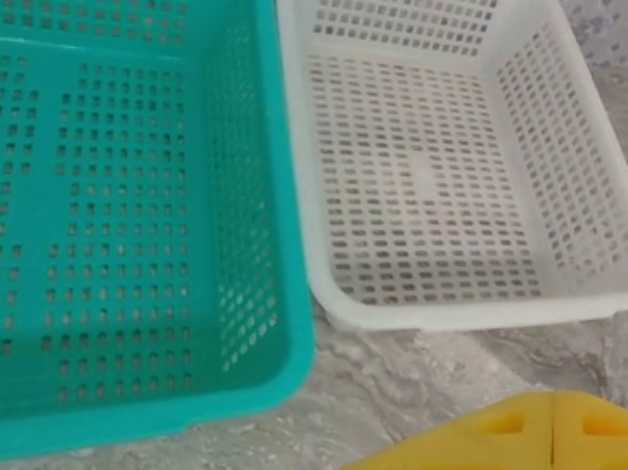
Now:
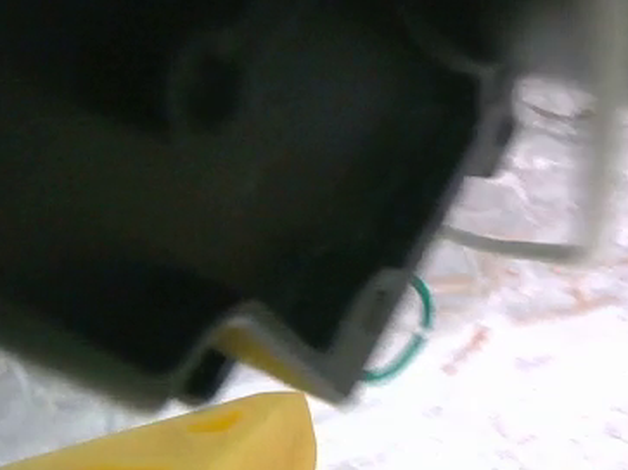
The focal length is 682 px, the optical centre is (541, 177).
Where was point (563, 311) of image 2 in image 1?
out of view
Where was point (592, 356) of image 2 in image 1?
out of view
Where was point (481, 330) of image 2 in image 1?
out of view
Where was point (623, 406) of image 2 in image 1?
out of view
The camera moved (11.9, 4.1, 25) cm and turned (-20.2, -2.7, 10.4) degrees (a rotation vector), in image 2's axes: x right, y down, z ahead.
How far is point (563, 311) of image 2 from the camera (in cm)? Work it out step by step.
Same point in image 1: out of view, so can't triangulate
Depth by eye ≈ 28.2 cm
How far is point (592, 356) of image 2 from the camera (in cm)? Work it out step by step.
Same point in image 1: out of view, so can't triangulate
Depth by eye ≈ 28.0 cm
